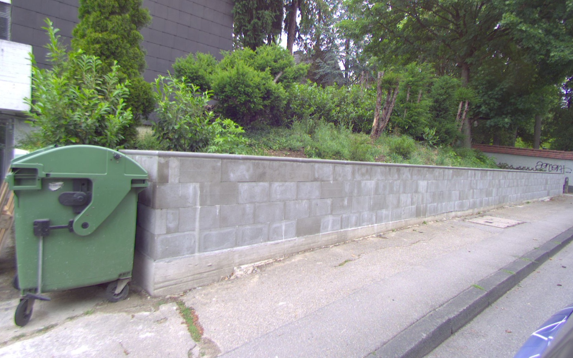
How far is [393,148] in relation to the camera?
9641mm

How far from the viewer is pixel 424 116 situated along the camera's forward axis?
11809 millimetres

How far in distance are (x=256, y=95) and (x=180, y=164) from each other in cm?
322

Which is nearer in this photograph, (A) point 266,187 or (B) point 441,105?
(A) point 266,187

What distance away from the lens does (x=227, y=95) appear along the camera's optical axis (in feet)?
21.2

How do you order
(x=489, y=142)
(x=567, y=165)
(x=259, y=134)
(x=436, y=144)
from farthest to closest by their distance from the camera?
(x=489, y=142) → (x=567, y=165) → (x=436, y=144) → (x=259, y=134)

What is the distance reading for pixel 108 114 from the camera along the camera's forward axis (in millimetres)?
4590

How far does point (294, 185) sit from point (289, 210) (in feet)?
1.08

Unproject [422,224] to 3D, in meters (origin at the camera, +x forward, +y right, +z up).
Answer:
(6.97, 2.80, -0.89)

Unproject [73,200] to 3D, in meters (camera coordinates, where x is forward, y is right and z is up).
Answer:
(2.69, -1.75, -0.17)

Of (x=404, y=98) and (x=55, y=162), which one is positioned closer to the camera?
(x=55, y=162)

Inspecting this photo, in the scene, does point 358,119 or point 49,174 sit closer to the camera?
point 49,174

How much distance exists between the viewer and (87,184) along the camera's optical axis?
9.11 ft

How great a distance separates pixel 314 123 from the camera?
8355 millimetres

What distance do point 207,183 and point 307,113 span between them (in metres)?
5.77

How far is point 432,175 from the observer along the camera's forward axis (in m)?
7.33

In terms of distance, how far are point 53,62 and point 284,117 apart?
531cm

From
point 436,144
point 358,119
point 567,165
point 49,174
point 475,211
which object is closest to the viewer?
point 49,174

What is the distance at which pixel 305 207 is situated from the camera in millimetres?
4740

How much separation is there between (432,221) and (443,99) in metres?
7.82

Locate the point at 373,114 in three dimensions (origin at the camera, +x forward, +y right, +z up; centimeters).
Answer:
(1160, 300, 215)

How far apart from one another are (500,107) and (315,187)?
1662 cm

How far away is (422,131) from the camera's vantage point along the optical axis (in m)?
14.5
